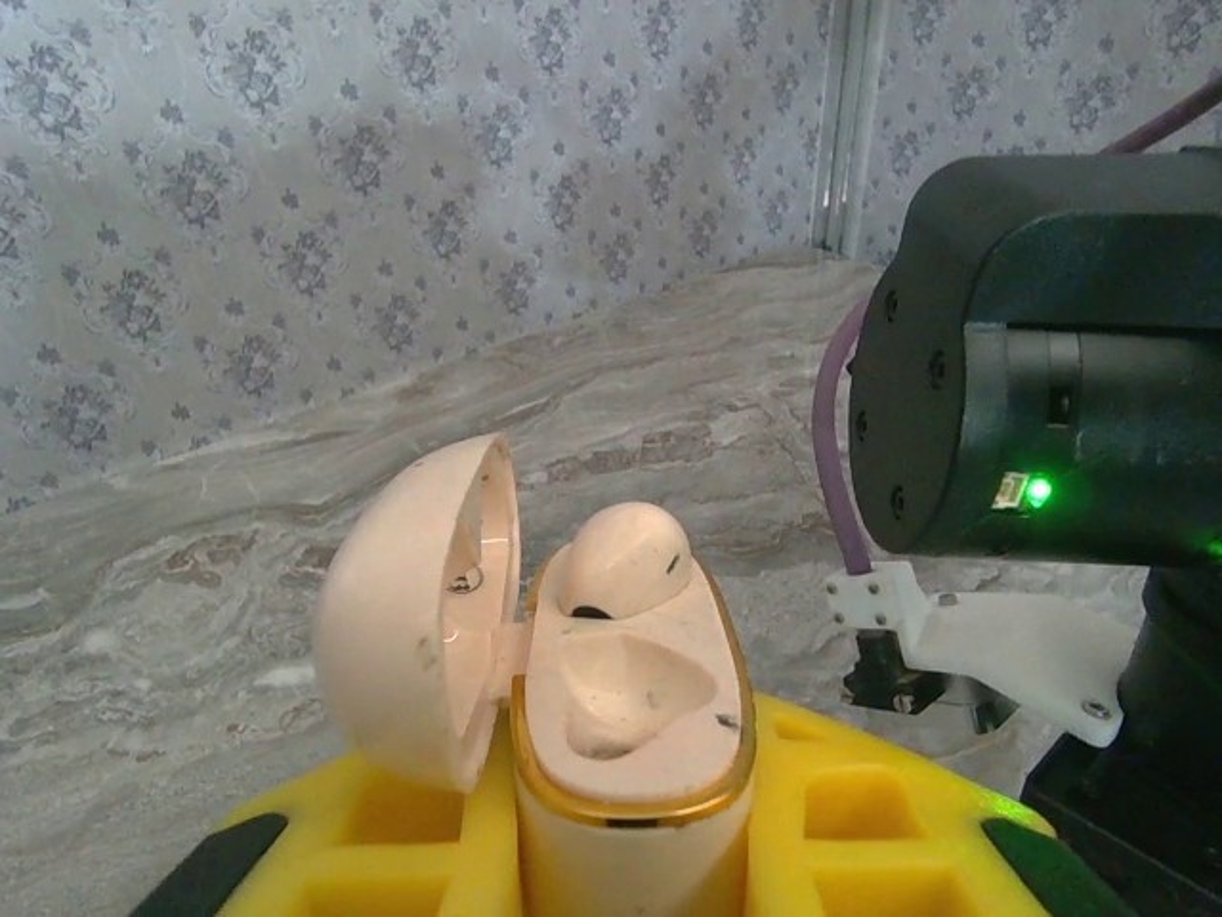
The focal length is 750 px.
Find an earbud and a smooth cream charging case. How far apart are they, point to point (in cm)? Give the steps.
Earbud: at (631, 554), depth ≈ 8.4 cm
Smooth cream charging case: at (621, 682), depth ≈ 7.3 cm
Difference in the image plane ≈ 1.1 cm
Depth difference = 8.4 - 7.3 = 1.1 cm
Total distance = sqrt(difference in the image plane^2 + depth difference^2) = sqrt(1.1^2 + 1.1^2) = 1.6 cm
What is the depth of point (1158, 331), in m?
0.114
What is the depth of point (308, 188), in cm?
53.6
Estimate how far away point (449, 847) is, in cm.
5.8
